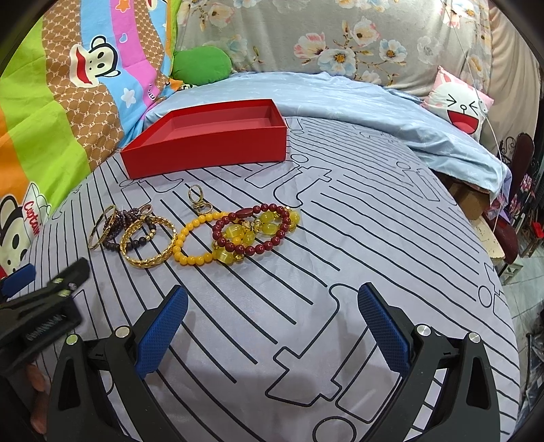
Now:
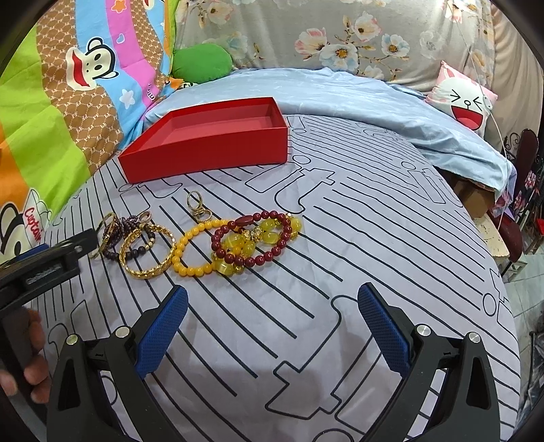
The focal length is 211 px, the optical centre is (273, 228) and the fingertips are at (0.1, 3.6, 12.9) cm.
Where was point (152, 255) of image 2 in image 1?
[152, 245]
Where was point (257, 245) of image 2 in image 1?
[257, 236]
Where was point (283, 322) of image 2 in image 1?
[283, 308]
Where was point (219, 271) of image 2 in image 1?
[219, 260]
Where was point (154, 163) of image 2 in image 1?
[156, 159]
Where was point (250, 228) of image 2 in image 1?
[249, 219]
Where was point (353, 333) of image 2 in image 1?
[351, 320]
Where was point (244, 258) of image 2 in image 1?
[244, 247]
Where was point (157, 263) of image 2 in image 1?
[158, 252]
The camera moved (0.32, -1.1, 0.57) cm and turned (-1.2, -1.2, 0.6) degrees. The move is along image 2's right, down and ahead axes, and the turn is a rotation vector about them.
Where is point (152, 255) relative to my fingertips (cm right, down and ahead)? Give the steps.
Match in image 1: (152, 245)
Lens distortion: too large to triangulate
Depth by eye ~ 17.4 cm
Right of the camera ~ -11.4 cm
Down from the camera ~ 2.5 cm
Offset = (right, down, depth) - fingertips = (-11.4, 2.5, 17.4) - (0.1, 3.6, 12.9) = (-11.5, -1.1, 4.5) cm
If I closed now, would that point be between the fingertips? no
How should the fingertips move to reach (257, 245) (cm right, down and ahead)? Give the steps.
Match in image 1: (257, 236)
Lens distortion: small
Without the rotation = (257, 236) rotated by (1.2, 1.2, -0.6) degrees = (262, 232)
Parallax in y = 232 - 245 = -13 px
Pixels from centre = 232 - 228 = 4 px
Depth = (focal length * move down - pixels from centre * move ahead) / parallax = (211 * (-1.1) - 4 * 0.57) / (-13) = (-232.1 - 2.28) / (-13) = -234.38 / (-13) = 18.0 cm
Right of the camera = (x - centre x) * depth / focal length = (257 - 273) * 18.0 / 211 = -1.4 cm
Down from the camera = (y - centre y) * depth / focal length = (245 - 228) * 18.0 / 211 = 1.5 cm
Offset = (right, down, depth) - fingertips = (-1.4, 1.5, 18.0) - (0.1, 3.6, 12.9) = (-1.5, -2.1, 5.1) cm
If I closed now, would that point be between the fingertips? no
